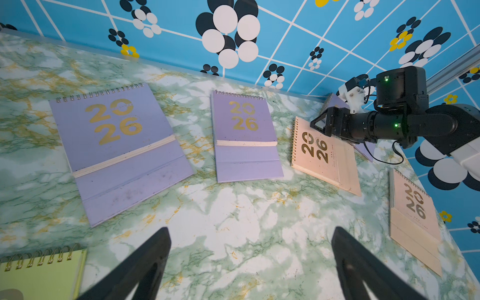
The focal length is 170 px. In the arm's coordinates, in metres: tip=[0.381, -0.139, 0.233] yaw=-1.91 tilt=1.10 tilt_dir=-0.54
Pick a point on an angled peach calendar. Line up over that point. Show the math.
Angled peach calendar: at (322, 153)
Where the gripper would land: (197, 253)
Error right in the image ≈ 0.297 m
Error up in the image ≈ 0.222 m
Image right, in the arm's axes = (cos(yaw), sin(yaw)) = (cos(-1.91), sin(-1.91)) = (-0.333, -0.943)
Image up, in the arm's axes = (-sin(yaw), cos(yaw)) = (0.943, -0.333)
Move = error right × image right + error up × image up = 0.297 × (-0.333, -0.943) + 0.222 × (0.943, -0.333) = (0.110, -0.354) m
Goal = tip + move = (0.381, -0.139) + (0.110, -0.354) = (0.491, -0.493) m
Distance to move = √(0.110² + (-0.354)²) = 0.371 m
Lined up before the move (within 0.02 m)? 0.371 ≥ 0.02, so no
